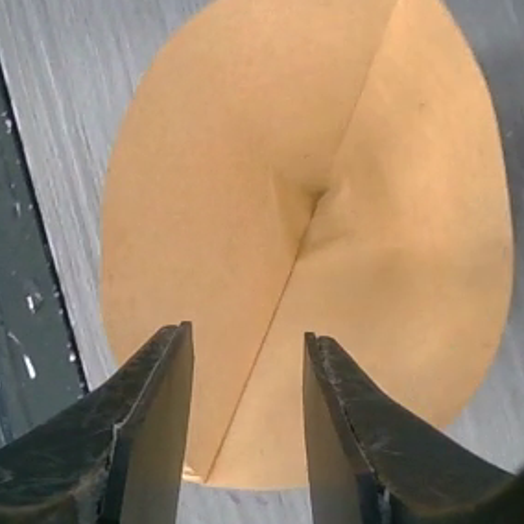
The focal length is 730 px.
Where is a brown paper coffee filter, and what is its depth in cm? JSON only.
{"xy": [305, 178], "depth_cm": 18.8}
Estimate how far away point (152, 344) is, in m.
0.133
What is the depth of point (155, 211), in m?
0.166
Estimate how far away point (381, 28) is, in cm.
16.0
